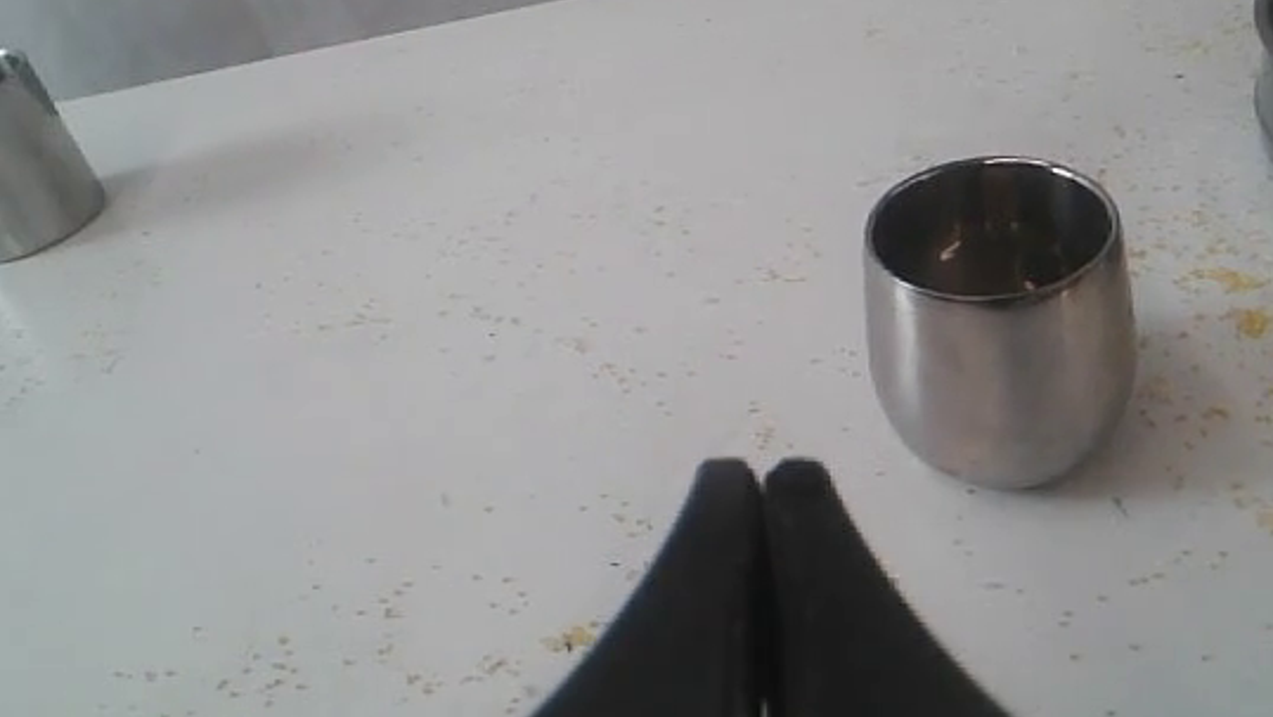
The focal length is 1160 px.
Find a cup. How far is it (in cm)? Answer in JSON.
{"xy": [1002, 318], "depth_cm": 28.3}
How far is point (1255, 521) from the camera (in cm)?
30.0
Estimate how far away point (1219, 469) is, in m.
0.317
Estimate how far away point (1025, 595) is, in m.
0.292
